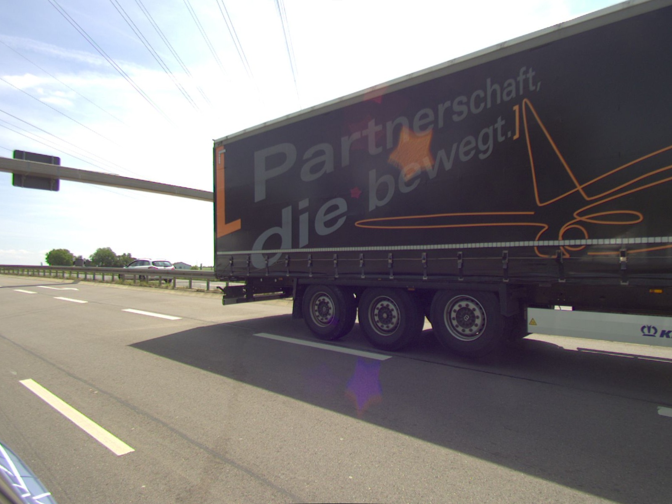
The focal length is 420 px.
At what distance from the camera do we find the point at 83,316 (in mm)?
10820

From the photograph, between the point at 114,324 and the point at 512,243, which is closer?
the point at 512,243

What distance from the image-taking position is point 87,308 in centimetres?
1257

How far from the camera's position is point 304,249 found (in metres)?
7.32

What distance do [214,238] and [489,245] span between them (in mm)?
5993

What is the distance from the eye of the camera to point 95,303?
45.1 ft

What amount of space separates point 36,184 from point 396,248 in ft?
86.6

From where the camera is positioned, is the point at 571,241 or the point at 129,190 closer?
the point at 571,241

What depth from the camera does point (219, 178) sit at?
9.13 metres

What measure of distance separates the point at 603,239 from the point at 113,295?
17.2 metres

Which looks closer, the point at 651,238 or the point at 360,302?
the point at 651,238

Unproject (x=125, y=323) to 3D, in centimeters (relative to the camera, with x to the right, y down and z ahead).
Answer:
(-472, 156, 948)

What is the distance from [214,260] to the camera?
29.8ft

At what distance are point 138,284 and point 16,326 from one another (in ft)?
43.0

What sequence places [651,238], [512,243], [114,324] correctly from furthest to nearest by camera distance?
1. [114,324]
2. [512,243]
3. [651,238]

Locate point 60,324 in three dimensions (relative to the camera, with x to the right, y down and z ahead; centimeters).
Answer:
(-621, 158, 949)

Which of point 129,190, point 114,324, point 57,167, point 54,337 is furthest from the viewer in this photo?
point 129,190

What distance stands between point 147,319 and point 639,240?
9794mm

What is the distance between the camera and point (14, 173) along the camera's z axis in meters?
23.0

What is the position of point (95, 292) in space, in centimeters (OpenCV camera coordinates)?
(-1068, 173, 1877)

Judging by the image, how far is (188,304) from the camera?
13.0 m

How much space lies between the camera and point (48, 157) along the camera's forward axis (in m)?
25.1

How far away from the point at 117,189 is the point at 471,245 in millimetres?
27425
